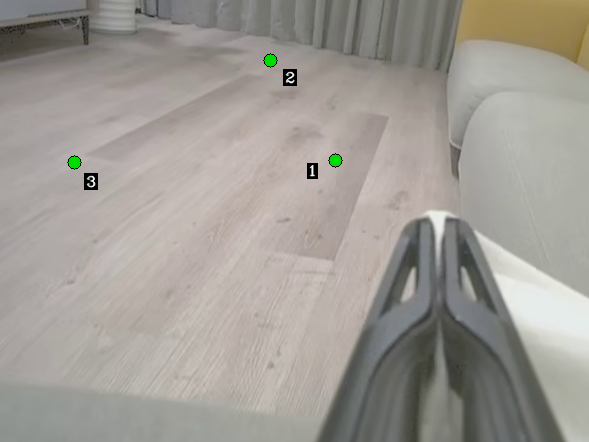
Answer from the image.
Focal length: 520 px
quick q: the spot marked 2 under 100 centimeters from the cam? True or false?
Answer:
false
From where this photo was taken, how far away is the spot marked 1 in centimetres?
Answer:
roughly 166 centimeters
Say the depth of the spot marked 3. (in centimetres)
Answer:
roughly 148 centimeters
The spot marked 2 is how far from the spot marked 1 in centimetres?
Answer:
roughly 140 centimeters
